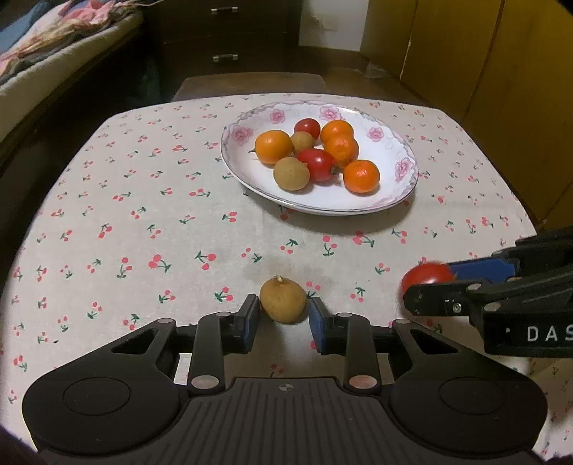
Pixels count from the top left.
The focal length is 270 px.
Q: Quick check: width of the loose brown longan, in m? Reply in plain English.
A: To fit around the loose brown longan, the fingers should spread 0.031 m.
Q: Which has the larger distance to the camera, the red tomato or the dark dresser? Reply in plain English.
A: Between the red tomato and the dark dresser, the more distant from the lens is the dark dresser.
Q: Distance from the red tomato seen at (426, 277) to the loose brown longan seen at (283, 300), in m? Reply in plain English.
A: Measured point to point, the loose brown longan and the red tomato are 0.087 m apart.
